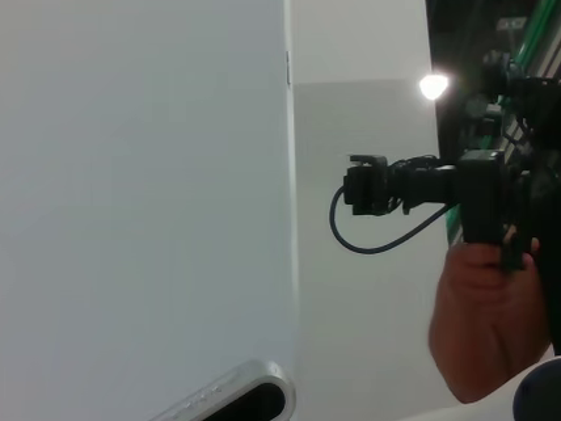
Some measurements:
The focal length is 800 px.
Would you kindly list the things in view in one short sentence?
In view are pale glossy panels, a silvery rounded part with a dark inset, a dark device with a cable, a hand or arm, a bright light and some green strips.
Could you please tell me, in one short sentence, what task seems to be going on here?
Someone seems to be holding up a dark device with a cable in front of a glossy, reflective surface, though the exact task isn't clear.
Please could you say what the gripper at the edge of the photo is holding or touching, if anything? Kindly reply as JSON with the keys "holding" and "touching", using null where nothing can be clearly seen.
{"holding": null, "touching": null}
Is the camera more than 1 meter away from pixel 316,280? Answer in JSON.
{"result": true}
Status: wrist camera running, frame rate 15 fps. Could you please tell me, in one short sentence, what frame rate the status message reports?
The status message reports a frame rate of 15 fps.
